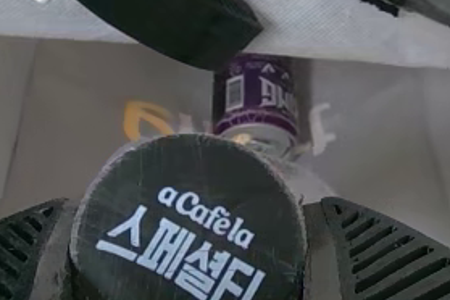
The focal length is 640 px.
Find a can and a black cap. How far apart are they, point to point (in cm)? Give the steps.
Can: pixel (252, 99), depth ≈ 40.2 cm
Black cap: pixel (187, 237), depth ≈ 9.9 cm
Gap in the image plane ≈ 5.8 cm
Depth gap = 40.2 - 9.9 = 30.3 cm
Total distance = √(gap in the image plane² + depth gap²) = √(5.8² + 30.3²) = 30.9 cm
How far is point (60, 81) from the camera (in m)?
0.397
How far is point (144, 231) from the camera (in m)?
0.100
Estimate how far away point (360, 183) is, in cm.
38.4
